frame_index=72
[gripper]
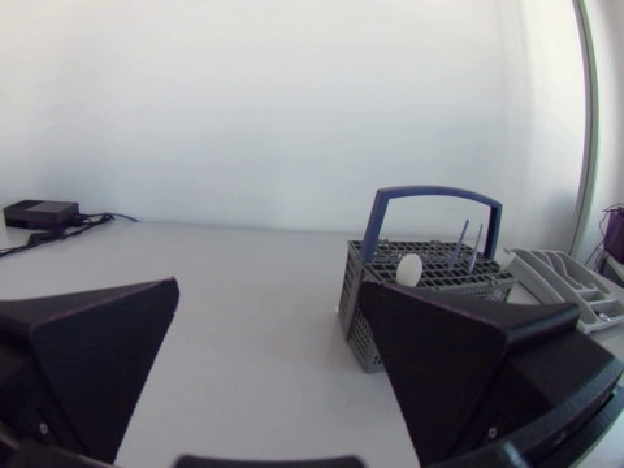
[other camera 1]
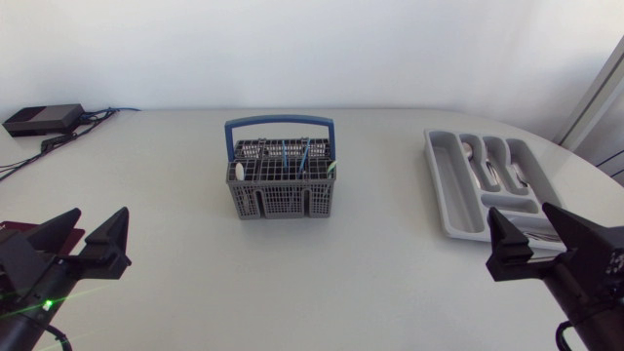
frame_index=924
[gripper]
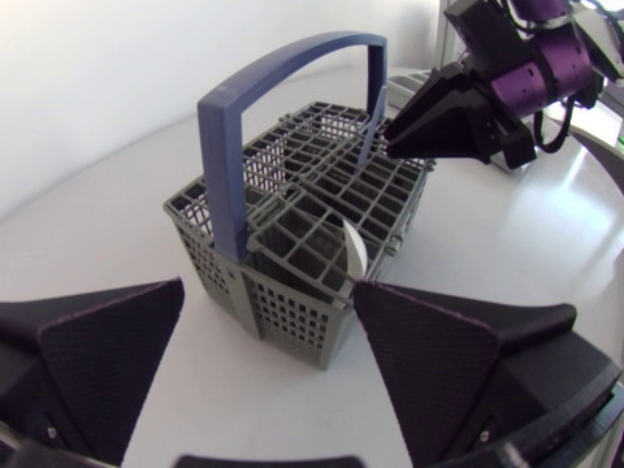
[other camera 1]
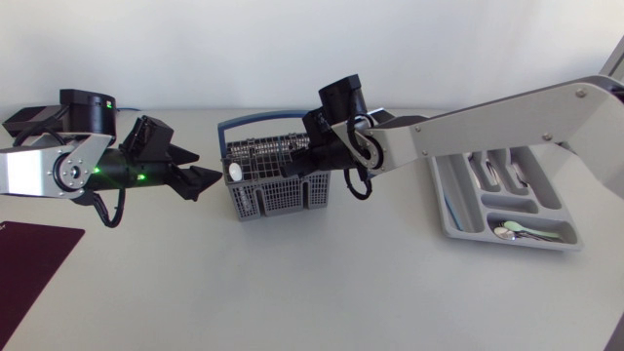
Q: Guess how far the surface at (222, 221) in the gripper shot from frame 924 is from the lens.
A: ~141 mm
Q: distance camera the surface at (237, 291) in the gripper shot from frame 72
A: ~475 mm
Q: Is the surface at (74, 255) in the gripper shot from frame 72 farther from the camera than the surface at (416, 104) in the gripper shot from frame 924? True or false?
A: True
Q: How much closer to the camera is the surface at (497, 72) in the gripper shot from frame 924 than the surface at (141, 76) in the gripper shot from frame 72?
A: 459 mm
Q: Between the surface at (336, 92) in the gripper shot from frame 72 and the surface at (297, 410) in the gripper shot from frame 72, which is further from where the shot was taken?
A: The surface at (336, 92) in the gripper shot from frame 72
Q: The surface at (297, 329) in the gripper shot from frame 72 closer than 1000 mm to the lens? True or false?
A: True
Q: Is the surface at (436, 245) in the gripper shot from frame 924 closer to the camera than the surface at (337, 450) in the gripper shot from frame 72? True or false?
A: False
